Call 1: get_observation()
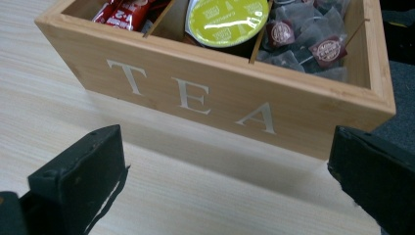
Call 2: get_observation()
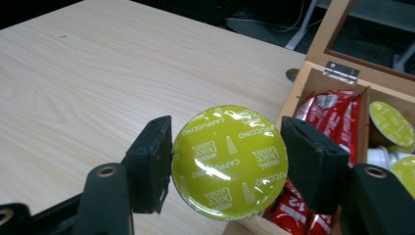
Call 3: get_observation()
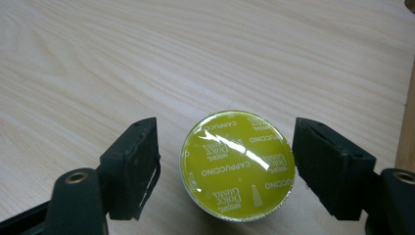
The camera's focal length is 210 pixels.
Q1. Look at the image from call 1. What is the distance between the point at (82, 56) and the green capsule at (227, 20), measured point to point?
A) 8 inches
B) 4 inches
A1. B

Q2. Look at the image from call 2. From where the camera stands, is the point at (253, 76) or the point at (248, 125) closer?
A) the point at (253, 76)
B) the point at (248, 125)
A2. B

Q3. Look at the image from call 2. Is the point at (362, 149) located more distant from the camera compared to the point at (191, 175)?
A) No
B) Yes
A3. B

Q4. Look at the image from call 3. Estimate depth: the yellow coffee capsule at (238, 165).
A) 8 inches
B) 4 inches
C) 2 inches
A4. B

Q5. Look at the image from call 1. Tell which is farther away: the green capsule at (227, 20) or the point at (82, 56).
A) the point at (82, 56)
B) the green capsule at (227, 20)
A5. A

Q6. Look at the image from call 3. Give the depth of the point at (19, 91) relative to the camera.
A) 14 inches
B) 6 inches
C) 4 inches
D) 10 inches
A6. B

